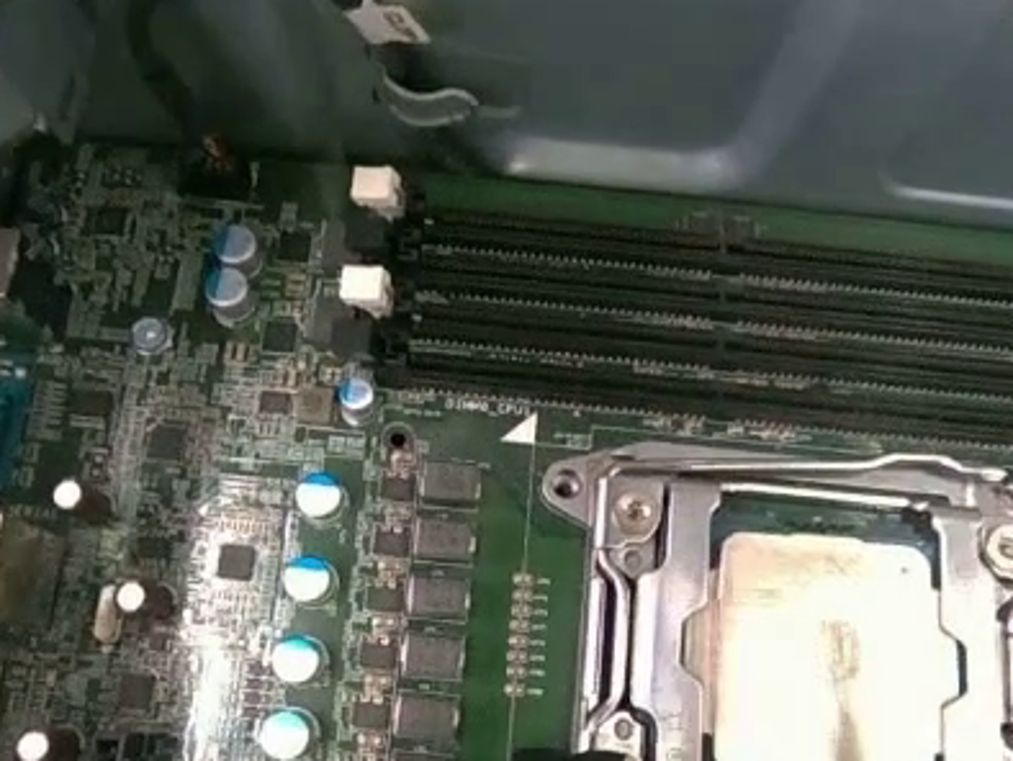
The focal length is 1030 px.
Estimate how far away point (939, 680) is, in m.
0.179
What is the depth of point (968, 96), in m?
0.173
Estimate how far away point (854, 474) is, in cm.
19.3
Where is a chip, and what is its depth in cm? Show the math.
Position in the image: (422, 716)
Endpoints: (393, 715), (459, 723)
Size in pixels = sqrt((459 - 393)**2 + (723 - 715)**2) = 66 px
True size ~ 1.1 cm
Distance from the camera = focal length * true size / size in pixels = 1030 * 1.1 / 66 = 17.2 cm
